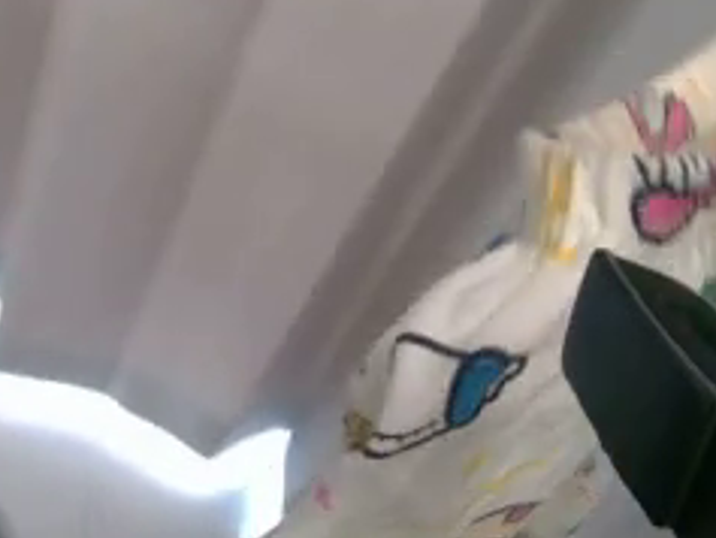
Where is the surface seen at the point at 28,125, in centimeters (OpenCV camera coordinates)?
(-36.1, -15.9, 102.8)

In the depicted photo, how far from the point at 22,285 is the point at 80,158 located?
22.3 centimetres

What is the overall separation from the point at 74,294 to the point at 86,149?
216mm

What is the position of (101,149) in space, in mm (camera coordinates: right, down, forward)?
(-266, -124, 982)

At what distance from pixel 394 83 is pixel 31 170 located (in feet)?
1.405

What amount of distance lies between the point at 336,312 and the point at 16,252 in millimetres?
392

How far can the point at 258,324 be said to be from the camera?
1.081 m

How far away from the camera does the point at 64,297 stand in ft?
3.719

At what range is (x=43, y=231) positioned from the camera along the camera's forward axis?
1.073 meters

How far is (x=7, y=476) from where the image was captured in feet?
3.586

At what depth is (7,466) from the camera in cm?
109.8

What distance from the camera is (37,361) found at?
1.171 metres

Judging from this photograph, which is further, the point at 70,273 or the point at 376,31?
the point at 70,273

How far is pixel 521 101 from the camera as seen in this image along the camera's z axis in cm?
86.4

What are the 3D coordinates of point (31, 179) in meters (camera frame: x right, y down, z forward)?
(-0.365, -0.101, 1.047)

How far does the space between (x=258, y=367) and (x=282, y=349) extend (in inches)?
1.82

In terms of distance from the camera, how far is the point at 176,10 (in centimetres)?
87.0

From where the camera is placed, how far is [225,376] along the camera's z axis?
1149mm

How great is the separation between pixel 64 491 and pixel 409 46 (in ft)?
2.133
